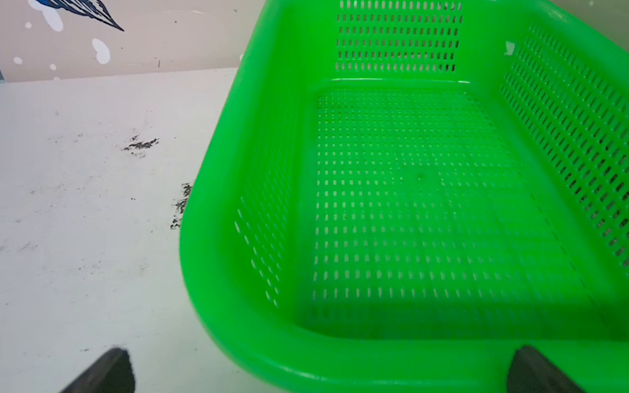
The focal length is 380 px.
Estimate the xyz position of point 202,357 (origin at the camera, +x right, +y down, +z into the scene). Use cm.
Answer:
(-6.0, 7.9, 21.6)

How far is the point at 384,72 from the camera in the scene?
380 mm

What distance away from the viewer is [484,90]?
0.38 meters

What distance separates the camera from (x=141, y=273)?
0.25 metres

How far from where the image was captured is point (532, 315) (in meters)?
0.23

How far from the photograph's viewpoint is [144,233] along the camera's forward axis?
0.27 metres

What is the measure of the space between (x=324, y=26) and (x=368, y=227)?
0.619 ft

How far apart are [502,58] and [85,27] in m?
0.45

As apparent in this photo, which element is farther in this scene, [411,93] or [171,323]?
[411,93]

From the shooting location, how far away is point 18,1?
0.40 m

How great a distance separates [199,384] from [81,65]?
0.40m

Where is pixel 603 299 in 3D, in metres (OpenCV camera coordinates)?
(0.173, 0.057, 0.234)

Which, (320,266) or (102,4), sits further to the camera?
(102,4)

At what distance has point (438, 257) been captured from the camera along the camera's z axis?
0.836ft

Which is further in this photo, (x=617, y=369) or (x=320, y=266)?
(x=320, y=266)

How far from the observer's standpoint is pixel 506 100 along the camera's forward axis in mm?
355

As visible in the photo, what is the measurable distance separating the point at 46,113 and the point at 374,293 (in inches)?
14.34
